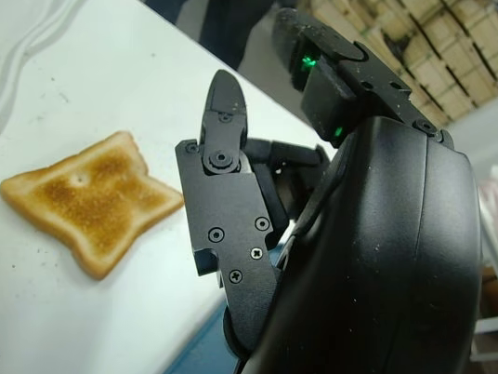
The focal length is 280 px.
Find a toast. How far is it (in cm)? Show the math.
Location: (91, 201)
Edge pixels: (48, 234), (140, 151)
Apparent span = sqrt((140 - 48)^2 + (234 - 151)^2) = 124 px
Actual span ≈ 9.9 cm
Distance from the camera = focal length * actual span / apparent span = 280 * 9.9 / 124 = 22.4 cm
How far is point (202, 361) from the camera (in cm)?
21.4
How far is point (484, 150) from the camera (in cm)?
296.8
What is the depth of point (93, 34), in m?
0.307
